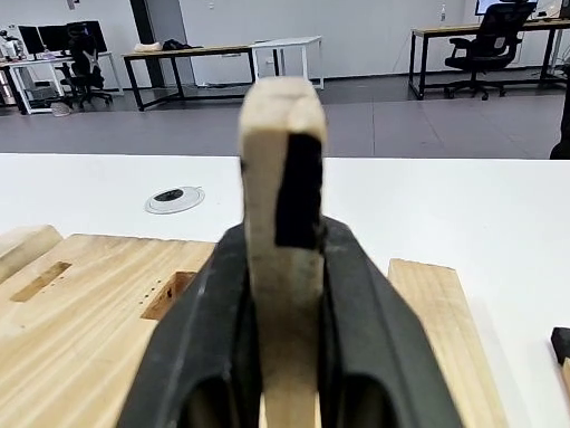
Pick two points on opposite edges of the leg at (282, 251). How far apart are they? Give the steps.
Real size ≈ 1.3 cm
Edge pixels: (247, 251), (319, 251)
Apparent size = 319 - 247 = 72 px
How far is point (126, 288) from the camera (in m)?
0.155
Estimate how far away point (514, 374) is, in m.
0.146
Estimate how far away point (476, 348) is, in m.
0.129
